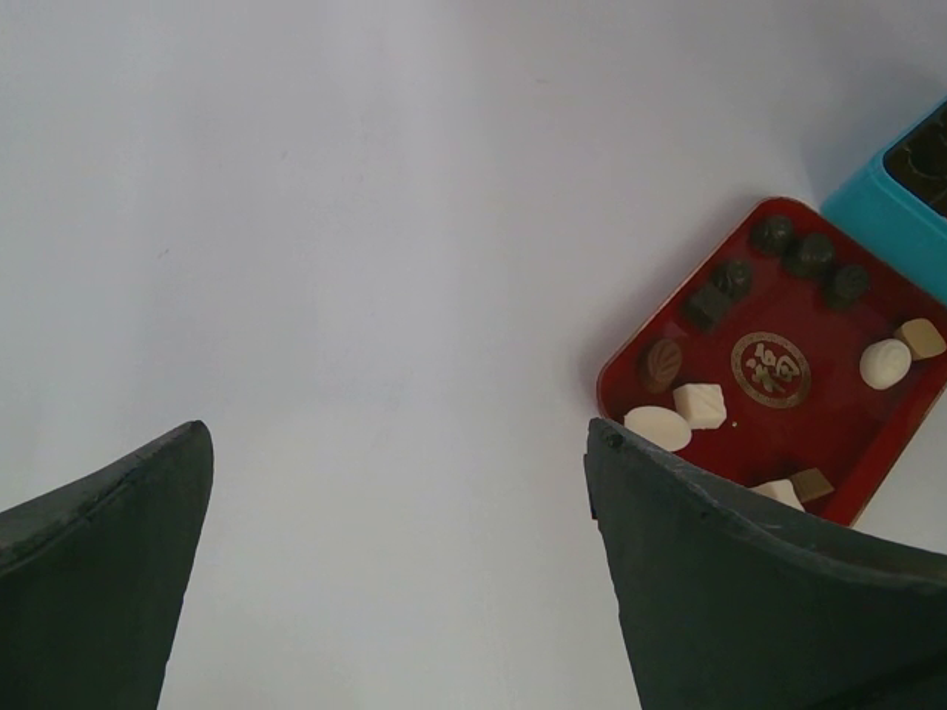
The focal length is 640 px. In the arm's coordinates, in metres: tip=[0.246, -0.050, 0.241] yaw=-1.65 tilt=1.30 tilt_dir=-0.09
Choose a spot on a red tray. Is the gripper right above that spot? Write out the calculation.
Red tray: pixel (842, 432)
Spot straight below the gripper: (377, 553)
Error right in the image ≈ 0.302 m
Error up in the image ≈ 0.077 m
Image right, in the arm's axes = (cos(yaw), sin(yaw)) = (cos(-1.65), sin(-1.65)) = (-0.079, -0.997)
Image up, in the arm's axes = (-sin(yaw), cos(yaw)) = (0.997, -0.079)
Move = error right × image right + error up × image up = 0.302 × (-0.079, -0.997) + 0.077 × (0.997, -0.079) = (0.053, -0.307) m
Target = tip + move = (0.246, -0.050) + (0.053, -0.307) = (0.299, -0.357) m
Distance to move = √(0.053² + (-0.307)²) = 0.312 m
Lined up (within 0.02 m)? 0.312 ≥ 0.02, so no
